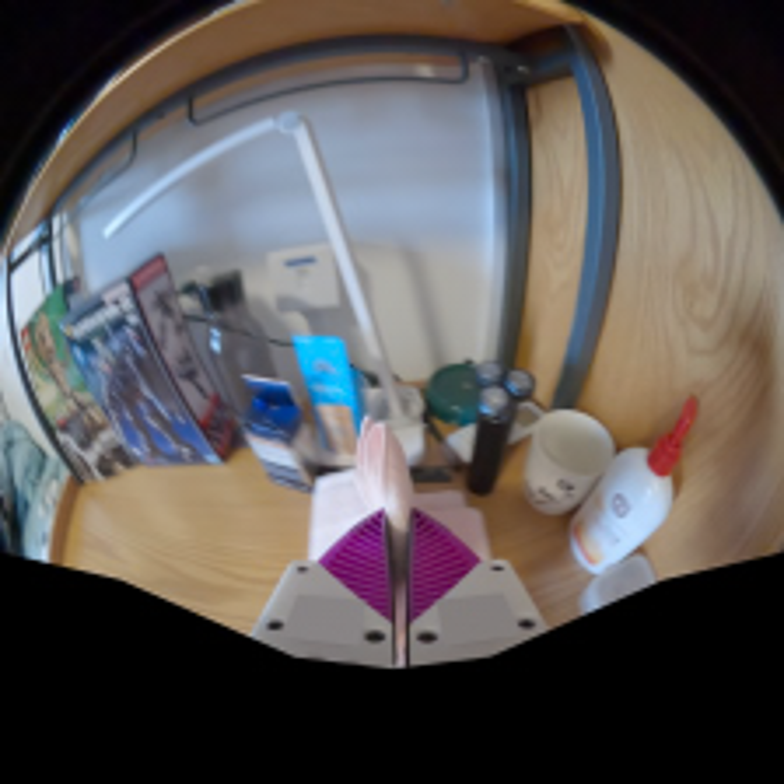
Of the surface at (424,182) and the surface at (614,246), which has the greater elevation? The surface at (424,182).
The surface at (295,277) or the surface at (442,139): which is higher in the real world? The surface at (442,139).
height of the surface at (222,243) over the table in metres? About 0.282 metres.
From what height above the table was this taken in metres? About 0.317 metres.
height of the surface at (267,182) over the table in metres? About 0.356 metres.
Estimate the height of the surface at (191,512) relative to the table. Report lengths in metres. About 0.000 metres.
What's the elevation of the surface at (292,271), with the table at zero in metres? About 0.224 metres.
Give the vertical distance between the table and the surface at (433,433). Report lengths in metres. About 0.000 metres.
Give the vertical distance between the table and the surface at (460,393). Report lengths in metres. About 0.033 metres.
